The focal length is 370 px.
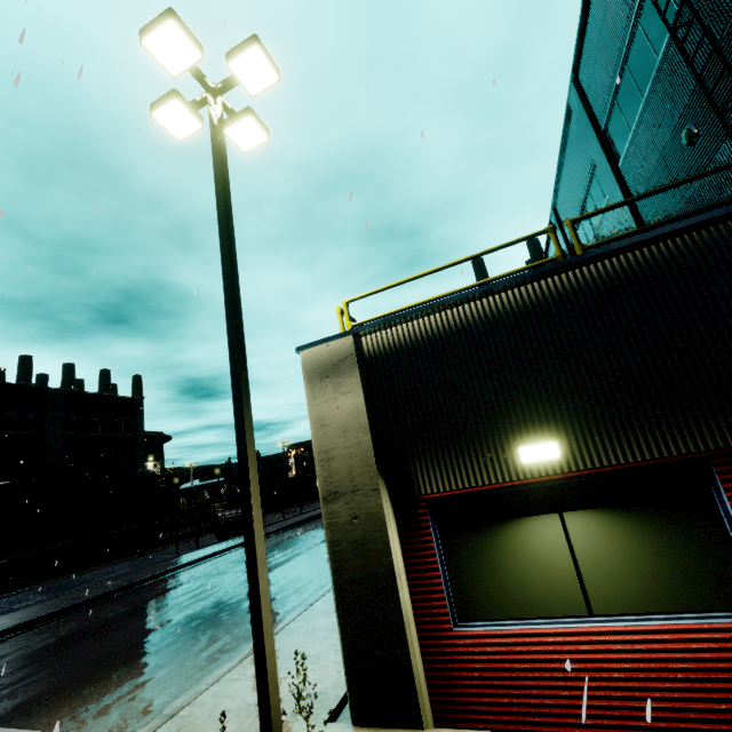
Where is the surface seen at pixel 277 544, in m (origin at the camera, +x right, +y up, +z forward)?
(-5.12, -10.33, 21.12)

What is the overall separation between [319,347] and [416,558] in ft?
10.6

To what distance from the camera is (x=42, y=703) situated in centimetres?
712

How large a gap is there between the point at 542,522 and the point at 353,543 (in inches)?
93.7

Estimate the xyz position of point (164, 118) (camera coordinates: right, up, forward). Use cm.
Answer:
(-378, 464, 685)

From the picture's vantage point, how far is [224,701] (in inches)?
217

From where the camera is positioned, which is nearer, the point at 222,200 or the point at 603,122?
the point at 222,200

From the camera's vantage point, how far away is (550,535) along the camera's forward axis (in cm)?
435

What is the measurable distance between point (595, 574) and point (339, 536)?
10.0 feet

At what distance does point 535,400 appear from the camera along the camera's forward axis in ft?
15.0

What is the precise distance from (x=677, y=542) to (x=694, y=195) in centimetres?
897

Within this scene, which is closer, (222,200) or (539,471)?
(539,471)

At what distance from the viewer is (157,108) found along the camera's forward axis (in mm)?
6648

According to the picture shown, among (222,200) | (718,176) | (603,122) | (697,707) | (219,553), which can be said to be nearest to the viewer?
(697,707)

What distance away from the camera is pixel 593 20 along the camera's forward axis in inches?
435

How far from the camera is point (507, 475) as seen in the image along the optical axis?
14.9 ft

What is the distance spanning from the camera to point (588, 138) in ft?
43.3

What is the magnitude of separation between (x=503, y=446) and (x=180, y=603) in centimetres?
1339

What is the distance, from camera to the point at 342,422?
5.26m

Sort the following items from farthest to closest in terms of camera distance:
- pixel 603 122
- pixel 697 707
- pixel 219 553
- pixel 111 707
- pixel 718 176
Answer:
pixel 219 553 → pixel 603 122 → pixel 718 176 → pixel 111 707 → pixel 697 707

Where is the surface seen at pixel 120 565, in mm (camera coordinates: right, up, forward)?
(-16328, -13283, 24359)

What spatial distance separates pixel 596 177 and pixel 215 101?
1430 centimetres
